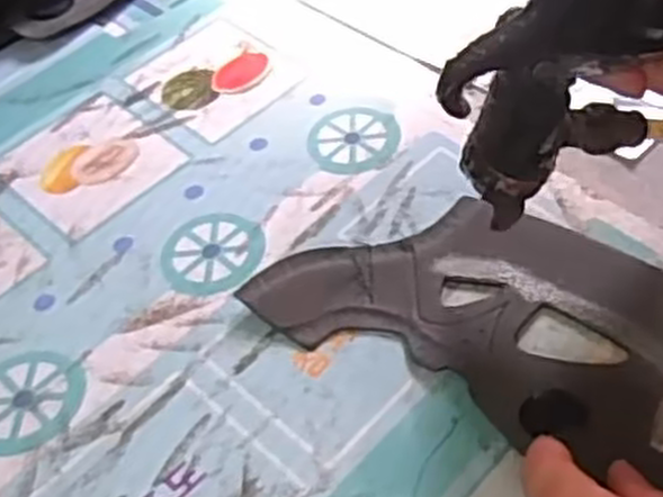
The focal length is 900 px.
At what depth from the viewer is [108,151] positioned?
0.424 metres

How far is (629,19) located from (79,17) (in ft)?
1.024

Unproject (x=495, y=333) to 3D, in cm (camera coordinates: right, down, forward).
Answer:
(6.1, 3.1, 32.6)

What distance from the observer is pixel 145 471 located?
1.060 ft

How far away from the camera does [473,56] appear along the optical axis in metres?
0.254

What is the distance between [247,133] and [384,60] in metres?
0.075

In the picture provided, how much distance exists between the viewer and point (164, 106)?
437mm

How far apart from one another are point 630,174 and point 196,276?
18.2cm

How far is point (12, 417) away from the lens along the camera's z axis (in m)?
0.346

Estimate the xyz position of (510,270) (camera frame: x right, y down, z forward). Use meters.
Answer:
(0.070, 0.008, 0.342)

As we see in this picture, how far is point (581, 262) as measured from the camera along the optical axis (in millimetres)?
340

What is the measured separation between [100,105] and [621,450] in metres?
0.286

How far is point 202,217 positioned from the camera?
38.9 centimetres

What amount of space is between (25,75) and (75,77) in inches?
0.93

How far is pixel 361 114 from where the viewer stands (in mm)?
411

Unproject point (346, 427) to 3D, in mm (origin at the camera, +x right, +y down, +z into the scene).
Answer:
(7, 61, 318)

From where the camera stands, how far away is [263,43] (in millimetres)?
454

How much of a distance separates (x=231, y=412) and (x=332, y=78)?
0.172 m
